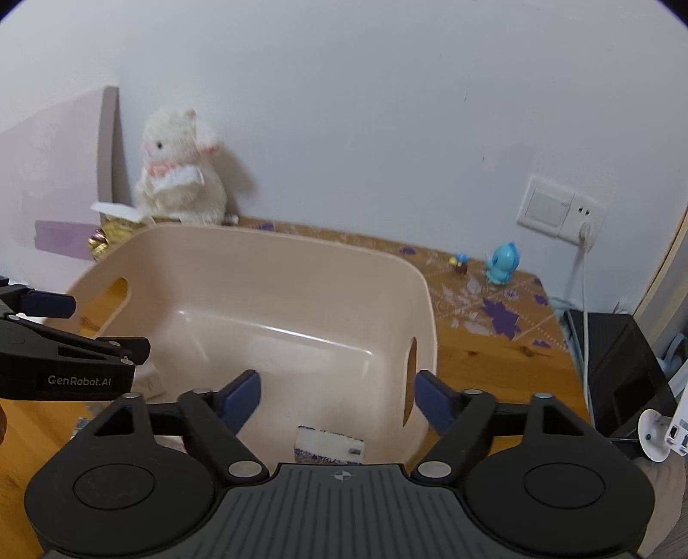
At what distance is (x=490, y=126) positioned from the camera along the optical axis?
403 mm

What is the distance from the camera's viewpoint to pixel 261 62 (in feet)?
1.323

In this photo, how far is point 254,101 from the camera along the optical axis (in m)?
0.448

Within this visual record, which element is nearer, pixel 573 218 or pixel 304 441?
pixel 304 441

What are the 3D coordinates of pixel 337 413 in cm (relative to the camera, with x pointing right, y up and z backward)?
(-0.2, -10.5, -29.2)

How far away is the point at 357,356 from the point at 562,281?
18.44 inches

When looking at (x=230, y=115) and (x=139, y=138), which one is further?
(x=139, y=138)

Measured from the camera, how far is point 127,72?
418 mm

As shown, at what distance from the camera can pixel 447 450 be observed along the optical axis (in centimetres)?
6.4

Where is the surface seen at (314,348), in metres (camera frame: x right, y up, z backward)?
(-0.027, -0.050, -0.349)

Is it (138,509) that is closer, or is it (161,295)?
(138,509)

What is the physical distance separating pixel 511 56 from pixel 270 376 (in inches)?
21.50

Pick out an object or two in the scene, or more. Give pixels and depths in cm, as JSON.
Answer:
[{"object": "wooden bench", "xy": [482, 356], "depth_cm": 36.5}, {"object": "little blue toy bird", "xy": [501, 262], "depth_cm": 46.4}, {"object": "white wall switch", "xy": [559, 211], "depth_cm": 44.4}]

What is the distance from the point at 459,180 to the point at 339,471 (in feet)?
1.674

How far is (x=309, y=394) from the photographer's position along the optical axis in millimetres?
305

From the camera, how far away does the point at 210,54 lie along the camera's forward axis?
1.303 feet

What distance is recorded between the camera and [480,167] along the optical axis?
17.63 inches

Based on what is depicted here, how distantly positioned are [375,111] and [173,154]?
31.9 centimetres
